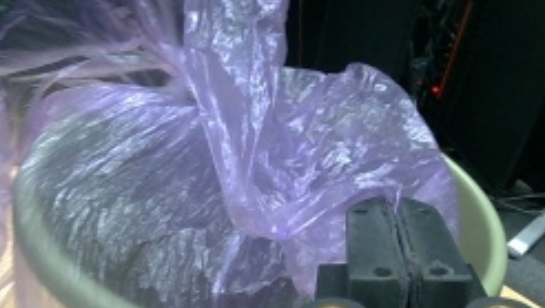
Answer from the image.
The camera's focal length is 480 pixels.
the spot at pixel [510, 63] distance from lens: 1.68 m
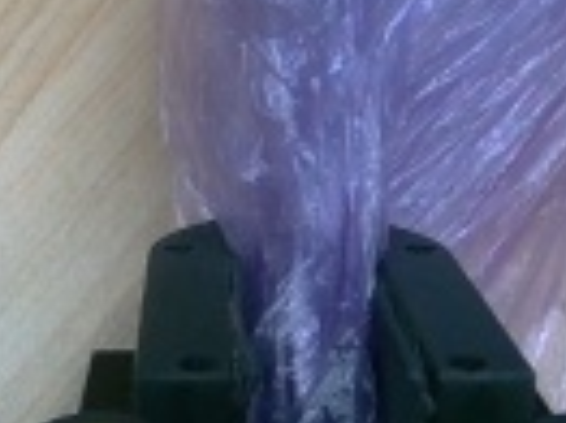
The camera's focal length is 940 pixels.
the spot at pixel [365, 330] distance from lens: 0.09 m
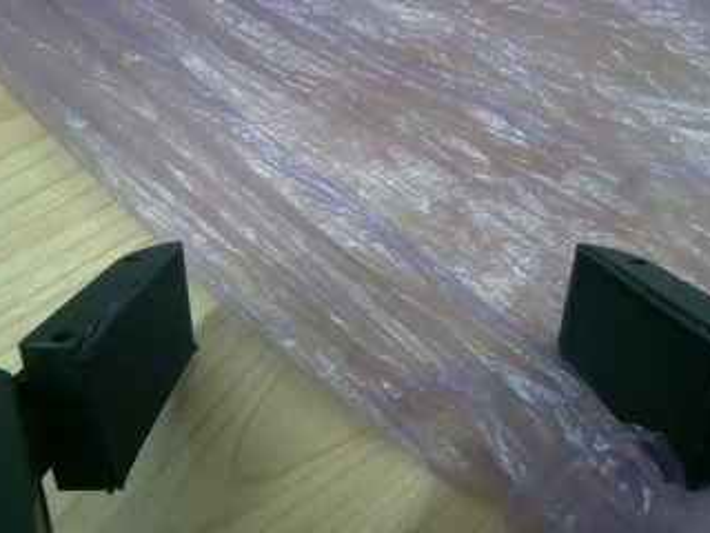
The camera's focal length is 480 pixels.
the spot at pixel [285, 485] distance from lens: 0.12 m
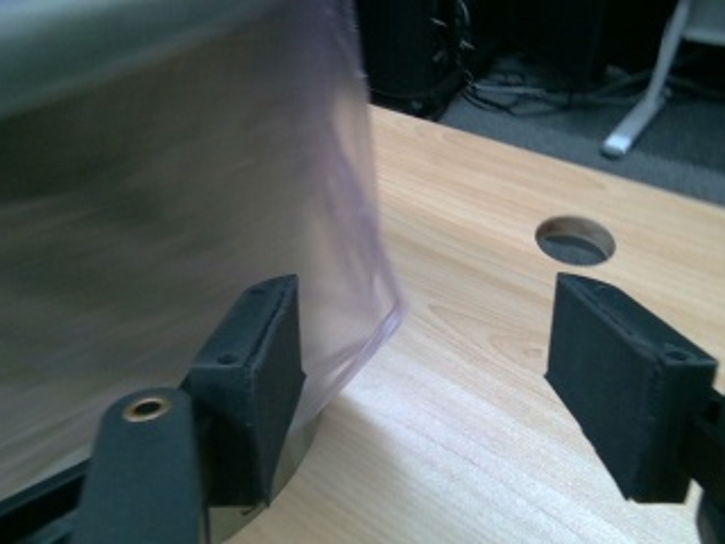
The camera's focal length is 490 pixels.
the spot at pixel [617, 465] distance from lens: 0.08 m
